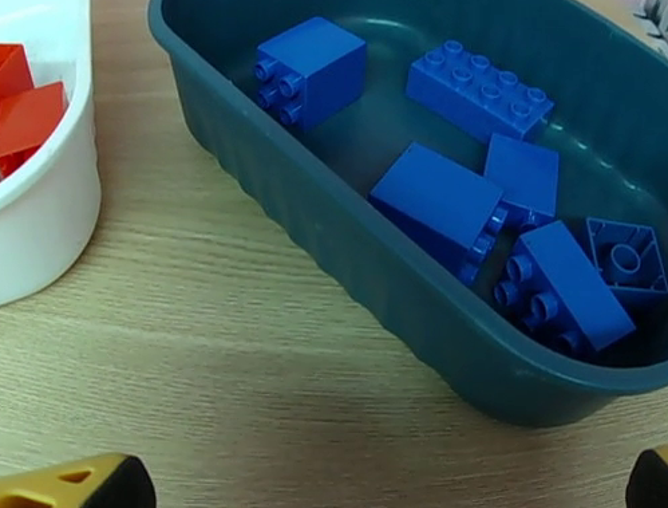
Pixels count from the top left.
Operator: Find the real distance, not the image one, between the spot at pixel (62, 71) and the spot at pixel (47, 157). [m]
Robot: 0.148 m.
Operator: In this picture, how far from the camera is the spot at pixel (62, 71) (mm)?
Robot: 265 mm.
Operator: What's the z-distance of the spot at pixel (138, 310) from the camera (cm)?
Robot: 19.3 cm.
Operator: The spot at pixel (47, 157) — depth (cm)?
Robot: 14.9 cm.
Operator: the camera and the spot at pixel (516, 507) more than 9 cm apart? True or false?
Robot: True.
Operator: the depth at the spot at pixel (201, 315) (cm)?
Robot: 19.4 cm.
